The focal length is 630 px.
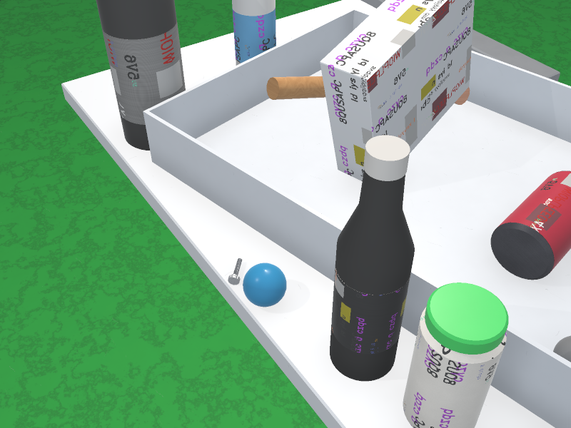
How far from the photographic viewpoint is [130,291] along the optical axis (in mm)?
1843

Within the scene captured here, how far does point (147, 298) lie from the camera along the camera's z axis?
1.82 metres

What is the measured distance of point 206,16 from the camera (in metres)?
3.24

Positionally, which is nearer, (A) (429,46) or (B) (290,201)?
(B) (290,201)

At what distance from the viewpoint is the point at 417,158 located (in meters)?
0.80

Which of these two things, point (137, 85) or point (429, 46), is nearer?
point (429, 46)

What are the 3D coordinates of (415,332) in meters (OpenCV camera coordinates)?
(0.122, 0.112, 0.595)

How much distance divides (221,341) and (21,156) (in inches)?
45.99

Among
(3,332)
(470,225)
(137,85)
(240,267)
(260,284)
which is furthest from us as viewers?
(3,332)

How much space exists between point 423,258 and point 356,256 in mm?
221

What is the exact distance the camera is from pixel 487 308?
1.475ft

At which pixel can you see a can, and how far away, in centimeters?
(537, 230), 60.4 centimeters

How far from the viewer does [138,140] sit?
81.6cm

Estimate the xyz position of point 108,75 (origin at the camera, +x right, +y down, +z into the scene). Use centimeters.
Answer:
(-27.2, -21.3, 97.1)

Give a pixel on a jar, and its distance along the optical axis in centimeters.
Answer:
(455, 357), 44.0 centimeters

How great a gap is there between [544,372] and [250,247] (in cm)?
31.7

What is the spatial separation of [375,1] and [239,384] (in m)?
1.33

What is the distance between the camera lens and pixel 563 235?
0.62 metres

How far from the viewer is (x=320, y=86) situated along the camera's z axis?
0.73m
